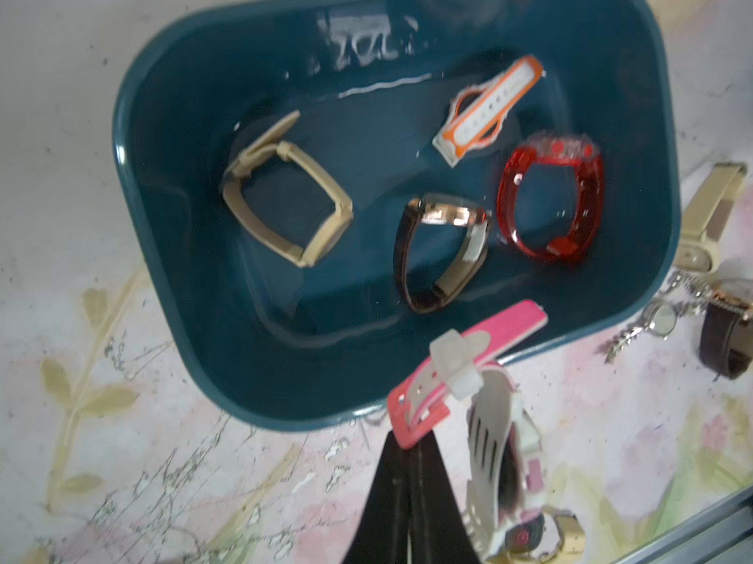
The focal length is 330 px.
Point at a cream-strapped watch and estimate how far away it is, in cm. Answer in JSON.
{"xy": [266, 147], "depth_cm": 16.7}
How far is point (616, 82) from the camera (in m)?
0.180
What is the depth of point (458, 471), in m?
0.238
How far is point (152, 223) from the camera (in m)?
0.128
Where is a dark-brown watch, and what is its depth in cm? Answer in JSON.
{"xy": [745, 304], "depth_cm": 23.4}
